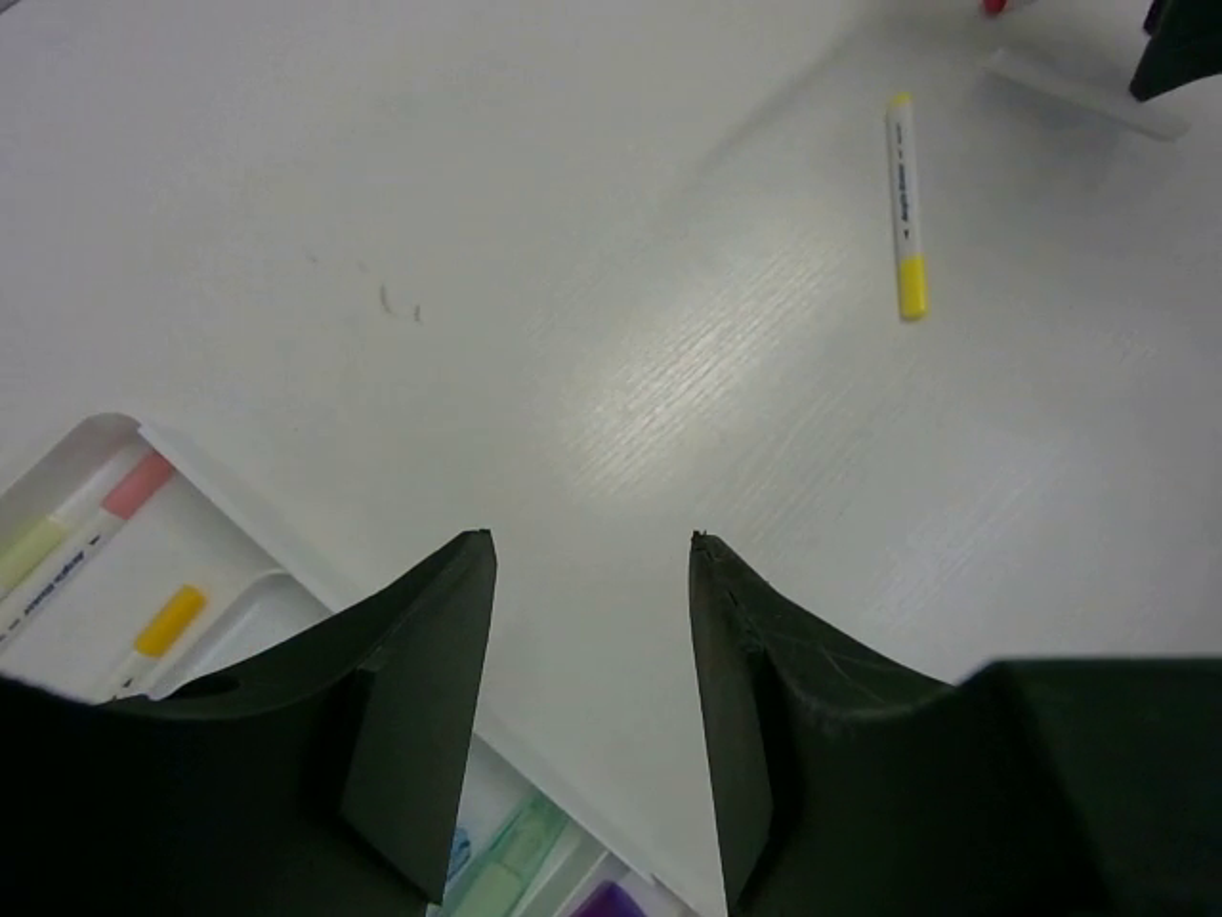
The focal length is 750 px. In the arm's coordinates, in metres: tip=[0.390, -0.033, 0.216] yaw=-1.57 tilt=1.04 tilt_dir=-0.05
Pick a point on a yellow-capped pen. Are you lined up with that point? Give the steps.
Yellow-capped pen: pixel (909, 256)
Going straight down, the gripper lands at: (565, 571)
Gap right in the image ≈ 0.180 m
Gap up in the image ≈ 0.163 m
Image right, in the arm's axes = (cos(yaw), sin(yaw)) = (cos(-1.57), sin(-1.57)) = (0.001, -1.000)
Image up, in the arm's axes = (-sin(yaw), cos(yaw)) = (1.000, 0.001)
Move = gap right × image right + gap up × image up = 0.180 × (0.001, -1.000) + 0.163 × (1.000, 0.001) = (0.163, -0.180) m
Target = tip + move = (0.390, -0.033) + (0.163, -0.180) = (0.553, -0.213) m
Distance to move = √(0.163² + (-0.180)²) = 0.243 m
Lined up (within 0.02 m)? 0.243 ≥ 0.02, so no
